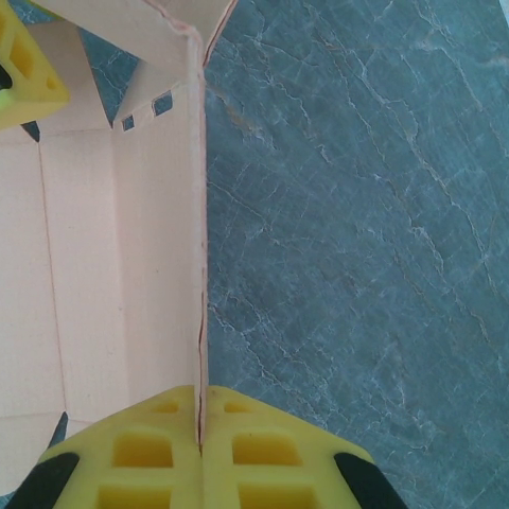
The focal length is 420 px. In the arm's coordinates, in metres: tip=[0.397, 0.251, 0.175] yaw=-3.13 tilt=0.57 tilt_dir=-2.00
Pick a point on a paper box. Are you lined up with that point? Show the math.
Paper box: pixel (34, 273)
Where the gripper would land: (143, 335)
Offset right in the picture ≈ -0.052 m
Offset up in the picture ≈ 0.030 m
Picture right, in the arm's axes = (cos(yaw), sin(yaw)) = (cos(-3.13), sin(-3.13)) = (-1.000, -0.012)
Picture up, in the arm's axes = (-sin(yaw), cos(yaw)) = (0.012, -1.000)
Move = offset right * picture right + offset up * picture up = -0.052 * (-1.000, -0.012) + 0.030 * (0.012, -1.000) = (0.052, -0.029) m
Goal = tip + move = (0.397, 0.251) + (0.052, -0.029) = (0.449, 0.222) m
Distance to move = sqrt(0.052^2 + (-0.029)^2) = 0.060 m
Lined up (within 0.02 m)? 0.060 >= 0.02, so no
